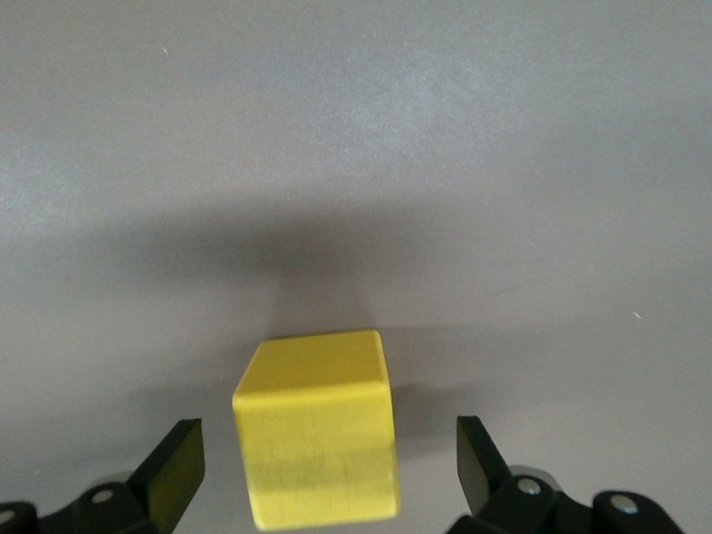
(1) State the distance between the gripper fingertips and the block at [317, 441].
Solution: Approx. 3.1cm.
